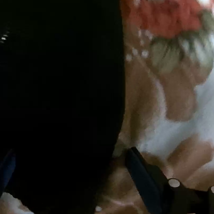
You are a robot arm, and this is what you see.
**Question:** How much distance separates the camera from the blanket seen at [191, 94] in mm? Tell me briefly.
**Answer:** The blanket seen at [191, 94] sits about 124 millimetres away.

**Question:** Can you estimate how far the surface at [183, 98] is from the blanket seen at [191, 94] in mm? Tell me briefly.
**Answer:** It comes to 10 millimetres.

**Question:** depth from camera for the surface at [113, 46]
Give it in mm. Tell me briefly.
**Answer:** The surface at [113, 46] sits about 111 millimetres away.

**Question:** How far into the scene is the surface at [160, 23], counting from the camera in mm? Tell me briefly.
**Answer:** About 123 millimetres.

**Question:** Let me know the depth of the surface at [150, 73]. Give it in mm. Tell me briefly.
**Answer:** 120 millimetres from the camera.

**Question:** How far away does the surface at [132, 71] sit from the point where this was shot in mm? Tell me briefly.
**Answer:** The surface at [132, 71] sits about 115 millimetres away.

